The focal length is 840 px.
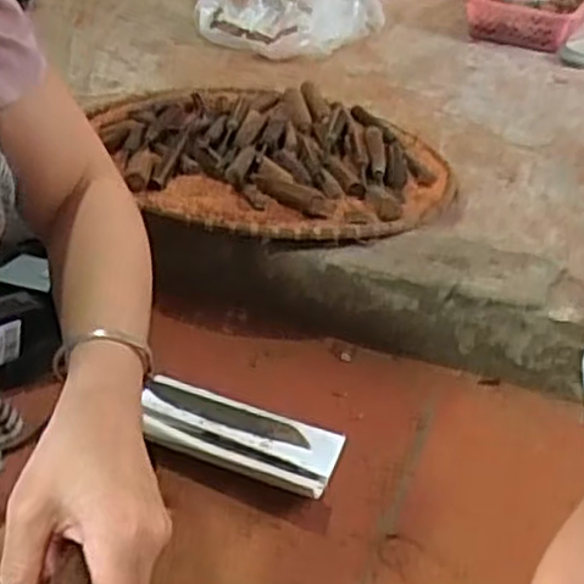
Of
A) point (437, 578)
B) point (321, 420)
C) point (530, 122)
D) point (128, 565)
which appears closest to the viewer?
point (128, 565)

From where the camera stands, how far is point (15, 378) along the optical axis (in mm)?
856

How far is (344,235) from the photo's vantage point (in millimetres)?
918

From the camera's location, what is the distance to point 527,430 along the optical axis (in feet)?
2.853

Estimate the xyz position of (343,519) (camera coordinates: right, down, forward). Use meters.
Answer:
(0.047, 0.206, 0.767)

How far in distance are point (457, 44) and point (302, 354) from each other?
2.898ft

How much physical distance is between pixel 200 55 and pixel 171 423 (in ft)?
2.905

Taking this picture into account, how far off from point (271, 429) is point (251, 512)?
9.6cm

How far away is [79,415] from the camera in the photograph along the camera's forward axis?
1.463 ft

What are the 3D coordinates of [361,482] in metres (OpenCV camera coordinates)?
(0.066, 0.180, 0.804)

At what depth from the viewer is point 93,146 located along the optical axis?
0.582m

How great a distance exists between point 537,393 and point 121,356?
555mm

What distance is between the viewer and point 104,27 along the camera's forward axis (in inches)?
61.41

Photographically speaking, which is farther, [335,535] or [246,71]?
[246,71]

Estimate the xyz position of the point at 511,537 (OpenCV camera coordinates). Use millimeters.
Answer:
(198, 220, 765)

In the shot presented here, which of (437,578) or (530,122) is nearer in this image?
(437,578)

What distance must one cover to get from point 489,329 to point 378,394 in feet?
0.451

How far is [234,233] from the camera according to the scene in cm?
89.8

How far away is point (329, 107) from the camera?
1.373 m

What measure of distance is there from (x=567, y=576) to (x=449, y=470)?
1.537 feet

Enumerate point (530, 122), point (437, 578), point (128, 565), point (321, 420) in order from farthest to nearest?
point (530, 122) > point (321, 420) > point (437, 578) > point (128, 565)

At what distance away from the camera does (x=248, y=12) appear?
1.535 meters

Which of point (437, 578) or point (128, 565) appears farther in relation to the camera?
point (437, 578)
